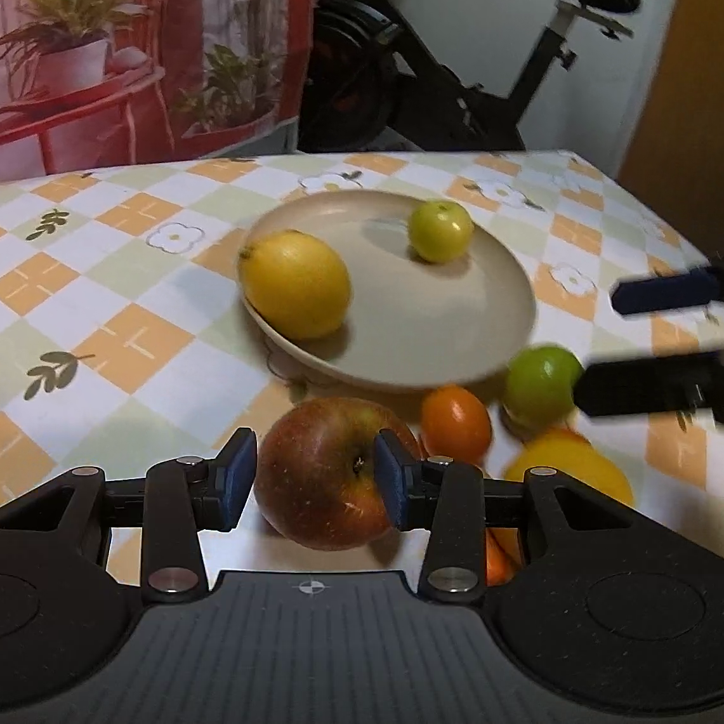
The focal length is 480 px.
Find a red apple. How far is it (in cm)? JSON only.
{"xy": [316, 490], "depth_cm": 14.5}
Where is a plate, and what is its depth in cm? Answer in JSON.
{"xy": [419, 327], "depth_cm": 29.1}
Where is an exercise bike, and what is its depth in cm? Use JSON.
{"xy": [355, 89], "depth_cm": 125.2}
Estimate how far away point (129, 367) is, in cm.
25.4
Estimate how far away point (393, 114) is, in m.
1.286
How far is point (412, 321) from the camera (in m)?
0.294
